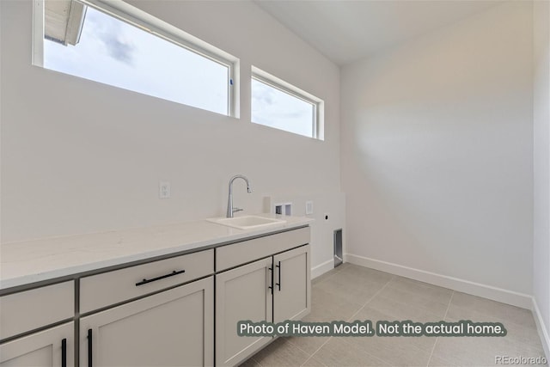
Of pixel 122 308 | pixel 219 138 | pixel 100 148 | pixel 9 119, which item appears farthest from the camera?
pixel 219 138

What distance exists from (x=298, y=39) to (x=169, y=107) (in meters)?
1.89

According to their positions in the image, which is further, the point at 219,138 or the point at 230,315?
the point at 219,138

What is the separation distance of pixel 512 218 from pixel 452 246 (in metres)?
0.58

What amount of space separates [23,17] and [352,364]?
2.66 meters

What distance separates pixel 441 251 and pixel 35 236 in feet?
11.3

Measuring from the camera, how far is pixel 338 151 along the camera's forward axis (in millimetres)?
3420

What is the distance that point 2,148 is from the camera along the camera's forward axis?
1.08 meters

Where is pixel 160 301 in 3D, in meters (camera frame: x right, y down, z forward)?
(-0.52, 0.53, 1.04)

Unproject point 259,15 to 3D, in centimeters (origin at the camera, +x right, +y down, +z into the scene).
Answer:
(-15, -166, 229)

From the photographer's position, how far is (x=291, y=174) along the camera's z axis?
2.61 meters

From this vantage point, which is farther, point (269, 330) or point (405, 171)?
point (405, 171)

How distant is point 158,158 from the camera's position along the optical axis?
159 cm

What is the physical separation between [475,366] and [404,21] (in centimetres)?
308

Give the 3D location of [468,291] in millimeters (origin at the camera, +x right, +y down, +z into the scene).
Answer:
(2031, 1135, 2430)

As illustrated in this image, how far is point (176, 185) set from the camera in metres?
1.68

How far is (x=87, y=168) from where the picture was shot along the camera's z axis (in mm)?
1312

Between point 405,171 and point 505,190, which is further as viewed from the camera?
point 405,171

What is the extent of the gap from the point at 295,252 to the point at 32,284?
54.3 inches

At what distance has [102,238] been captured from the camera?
122 cm

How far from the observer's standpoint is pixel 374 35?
2.73 metres

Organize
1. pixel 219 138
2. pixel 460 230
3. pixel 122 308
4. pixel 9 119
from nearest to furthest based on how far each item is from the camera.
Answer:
pixel 122 308 < pixel 9 119 < pixel 219 138 < pixel 460 230

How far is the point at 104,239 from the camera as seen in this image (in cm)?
120
